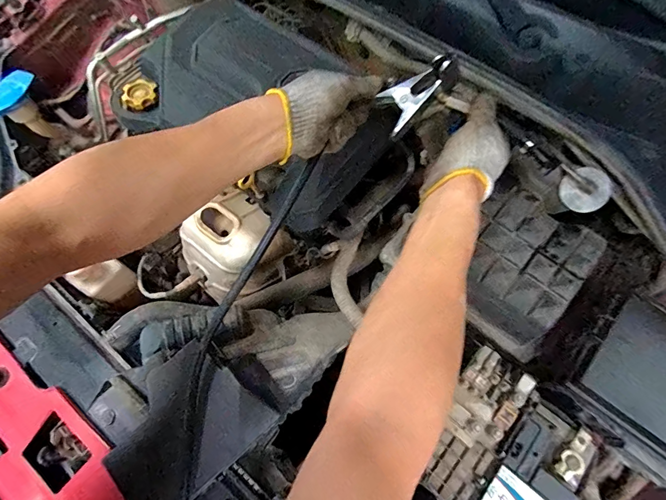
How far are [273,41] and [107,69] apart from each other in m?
0.41

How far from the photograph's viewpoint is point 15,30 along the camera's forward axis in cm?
78.6

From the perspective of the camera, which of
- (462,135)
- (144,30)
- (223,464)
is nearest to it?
(462,135)

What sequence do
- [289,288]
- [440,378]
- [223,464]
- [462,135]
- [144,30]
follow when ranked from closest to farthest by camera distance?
[440,378]
[462,135]
[223,464]
[289,288]
[144,30]

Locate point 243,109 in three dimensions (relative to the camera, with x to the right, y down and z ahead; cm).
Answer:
(-9.2, -14.3, 38.7)

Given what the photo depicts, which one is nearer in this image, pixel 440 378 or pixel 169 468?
pixel 440 378

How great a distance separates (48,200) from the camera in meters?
0.30

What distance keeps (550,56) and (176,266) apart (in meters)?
0.95

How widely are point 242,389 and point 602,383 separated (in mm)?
446

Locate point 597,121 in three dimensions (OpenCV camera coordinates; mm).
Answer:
(341, -166, 488)

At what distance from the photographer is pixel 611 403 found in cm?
45.9

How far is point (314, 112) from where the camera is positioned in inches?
16.05

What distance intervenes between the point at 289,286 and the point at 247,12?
0.46m

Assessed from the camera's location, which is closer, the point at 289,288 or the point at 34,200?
the point at 34,200

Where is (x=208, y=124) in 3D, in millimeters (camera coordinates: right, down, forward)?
(-123, -124, 374)

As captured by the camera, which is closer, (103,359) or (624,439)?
(624,439)

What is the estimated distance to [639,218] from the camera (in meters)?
0.47

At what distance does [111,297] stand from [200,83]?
43.1 cm

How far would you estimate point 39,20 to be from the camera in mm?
810

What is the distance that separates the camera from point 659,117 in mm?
484

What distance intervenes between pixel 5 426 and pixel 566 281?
805mm

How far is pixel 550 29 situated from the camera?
0.50m

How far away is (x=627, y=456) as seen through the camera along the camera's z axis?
0.49 meters
